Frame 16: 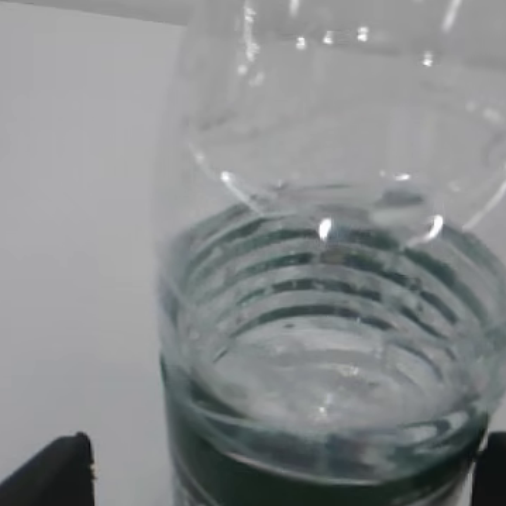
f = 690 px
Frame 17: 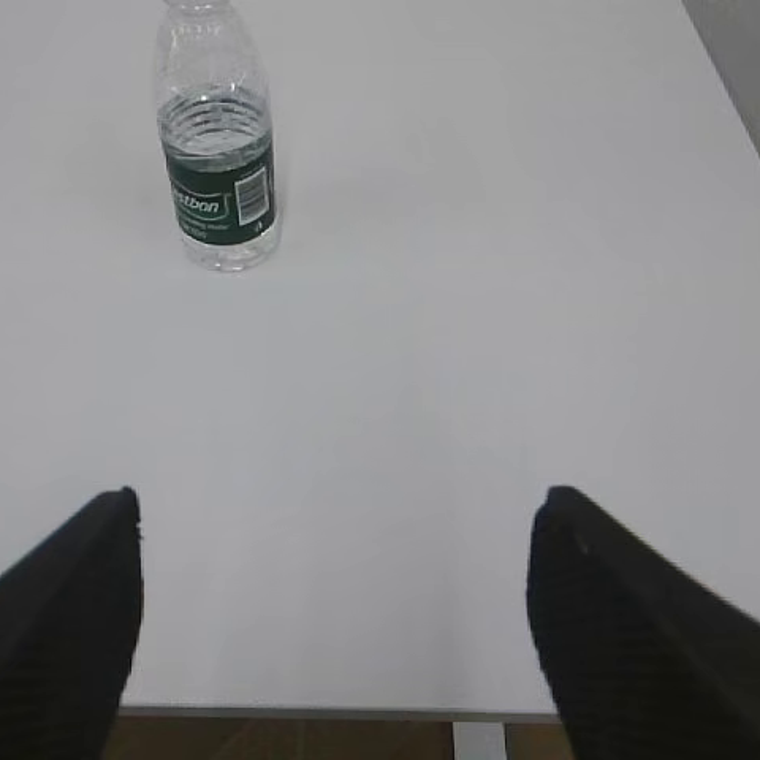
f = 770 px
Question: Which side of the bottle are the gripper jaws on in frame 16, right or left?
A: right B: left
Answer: B

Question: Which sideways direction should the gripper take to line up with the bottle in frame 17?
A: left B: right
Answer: A

